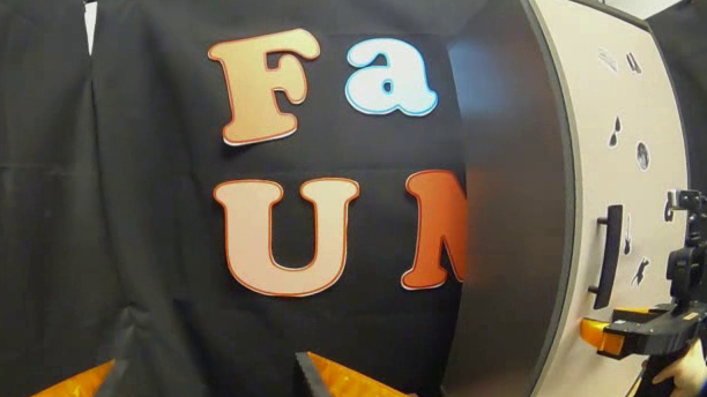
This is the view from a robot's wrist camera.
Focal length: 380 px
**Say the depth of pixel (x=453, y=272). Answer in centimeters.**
87.0 cm

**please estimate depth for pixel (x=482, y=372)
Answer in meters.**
0.642 m

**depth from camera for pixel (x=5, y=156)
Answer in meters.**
0.414 m

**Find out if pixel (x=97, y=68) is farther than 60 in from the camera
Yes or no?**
No

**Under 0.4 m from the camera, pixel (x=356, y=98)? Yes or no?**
No

